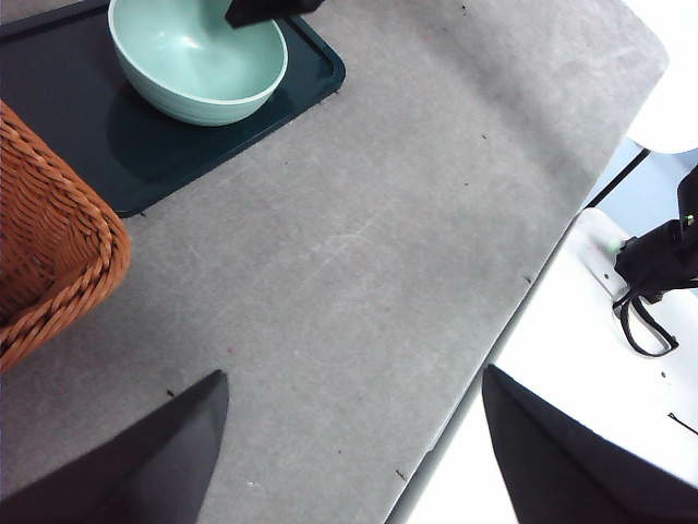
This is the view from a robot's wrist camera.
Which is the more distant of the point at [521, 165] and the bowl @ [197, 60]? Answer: point at [521, 165]
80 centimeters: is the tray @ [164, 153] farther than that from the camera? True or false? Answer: False
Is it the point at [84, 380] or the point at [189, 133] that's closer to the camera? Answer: point at [84, 380]
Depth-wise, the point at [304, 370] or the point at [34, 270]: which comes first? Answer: point at [34, 270]
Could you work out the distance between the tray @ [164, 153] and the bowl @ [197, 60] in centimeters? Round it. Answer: 10
